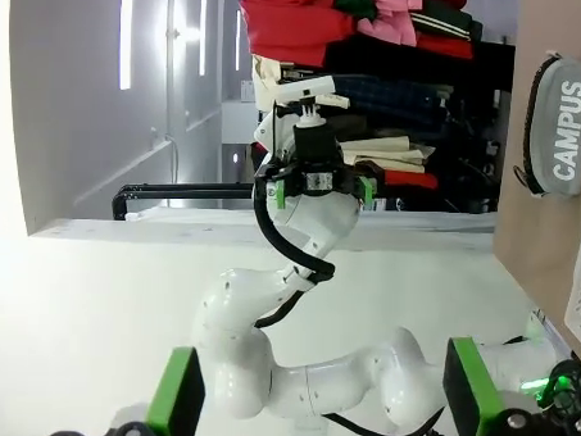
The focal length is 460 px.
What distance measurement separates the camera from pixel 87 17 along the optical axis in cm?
235.8

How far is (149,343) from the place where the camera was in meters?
2.105

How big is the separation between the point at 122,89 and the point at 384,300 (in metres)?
2.232

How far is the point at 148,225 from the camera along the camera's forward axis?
7.238 ft

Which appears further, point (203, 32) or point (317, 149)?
point (203, 32)

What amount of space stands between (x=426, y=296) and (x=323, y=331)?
482 millimetres

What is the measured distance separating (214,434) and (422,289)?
129.5 centimetres

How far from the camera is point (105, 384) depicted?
7.281 feet

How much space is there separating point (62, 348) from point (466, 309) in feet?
6.642

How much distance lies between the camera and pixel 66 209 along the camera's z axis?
2.356 metres

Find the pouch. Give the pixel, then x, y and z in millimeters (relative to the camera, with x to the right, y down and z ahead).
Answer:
(559,128), at (394, -133, 597)

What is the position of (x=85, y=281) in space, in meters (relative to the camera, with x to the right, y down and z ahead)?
(-0.963, 0.294, 2.027)

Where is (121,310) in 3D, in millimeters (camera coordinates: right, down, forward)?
(-797, 432, 2061)

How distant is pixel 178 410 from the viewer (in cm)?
11.4

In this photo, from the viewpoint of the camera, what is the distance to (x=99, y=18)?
249.4 cm

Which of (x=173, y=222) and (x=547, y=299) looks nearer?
(x=547, y=299)

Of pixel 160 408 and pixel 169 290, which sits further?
pixel 169 290

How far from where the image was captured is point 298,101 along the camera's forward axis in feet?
1.913
